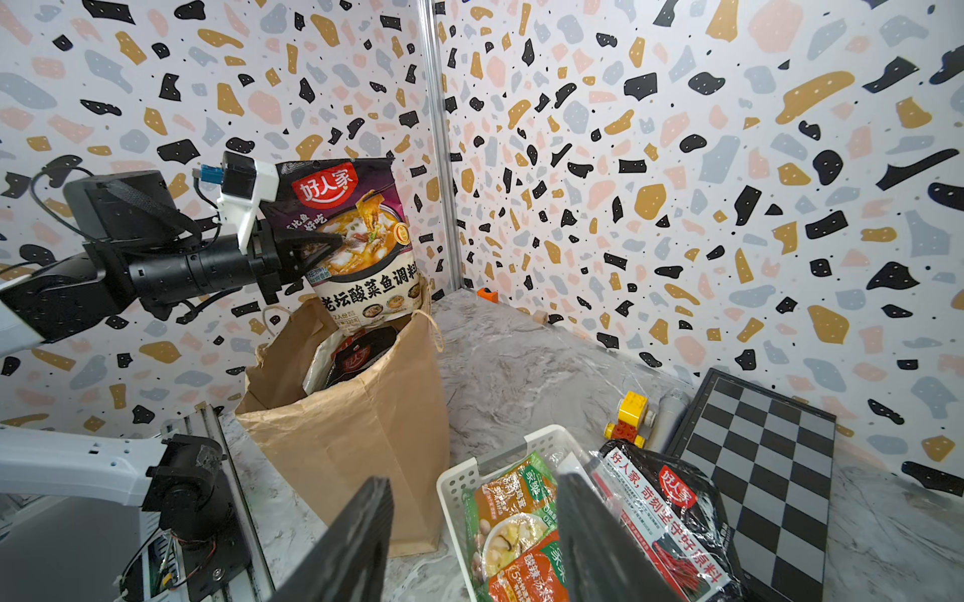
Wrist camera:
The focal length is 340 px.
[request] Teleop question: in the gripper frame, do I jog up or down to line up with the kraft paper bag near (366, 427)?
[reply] down
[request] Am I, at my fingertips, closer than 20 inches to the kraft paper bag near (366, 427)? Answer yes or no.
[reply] yes
